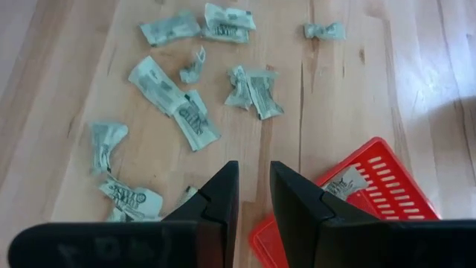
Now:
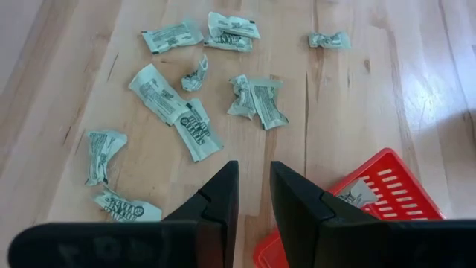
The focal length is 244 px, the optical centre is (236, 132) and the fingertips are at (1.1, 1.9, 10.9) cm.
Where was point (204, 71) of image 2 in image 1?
[202, 62]
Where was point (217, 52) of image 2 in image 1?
[214, 44]
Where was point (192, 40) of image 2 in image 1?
[189, 32]
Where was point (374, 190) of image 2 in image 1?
[365, 176]
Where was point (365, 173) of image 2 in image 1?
[356, 161]
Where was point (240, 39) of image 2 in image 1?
[237, 31]
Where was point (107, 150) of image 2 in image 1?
[110, 140]
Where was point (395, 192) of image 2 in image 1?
[385, 178]
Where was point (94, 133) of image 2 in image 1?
[97, 125]
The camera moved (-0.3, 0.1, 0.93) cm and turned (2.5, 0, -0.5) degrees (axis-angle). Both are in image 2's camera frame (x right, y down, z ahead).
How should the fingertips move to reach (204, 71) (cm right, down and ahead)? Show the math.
In image 1: (202, 62)
Lens distortion: small
With the camera's turn undone = (202, 62) rotated by (-2.5, 0, 0.5) degrees = (203, 73)
Disparity in y = 73 - 71 = 2 px, too small to triangulate
Depth by eye ≈ 25.4 cm
Right of the camera = (x - centre x) * depth / focal length = (204 - 236) * 25.4 / 244 = -3.3 cm
Down from the camera = (y - centre y) * depth / focal length = (71 - 132) * 25.4 / 244 = -6.3 cm
Offset = (right, down, depth) - fingertips = (-3.3, -6.3, 25.4) - (1.1, 1.9, 10.9) = (-4.4, -8.2, 14.5) cm
Between the fingers? no
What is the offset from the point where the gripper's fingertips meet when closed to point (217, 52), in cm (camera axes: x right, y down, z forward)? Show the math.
In image 1: (214, 44)
Lens distortion: small
With the camera's turn undone = (214, 44) rotated by (-2.5, 0, 0.5) degrees = (215, 56)
Disparity in y = 56 - 52 = 4 px, too small to triangulate
Depth by eye ≈ 27.2 cm
Right of the camera = (x - centre x) * depth / focal length = (217 - 236) * 27.2 / 244 = -2.1 cm
Down from the camera = (y - centre y) * depth / focal length = (52 - 132) * 27.2 / 244 = -8.9 cm
Offset = (right, down, depth) - fingertips = (-2.1, -8.9, 27.2) - (1.1, 1.9, 10.9) = (-3.2, -10.8, 16.3) cm
Between the fingers? no
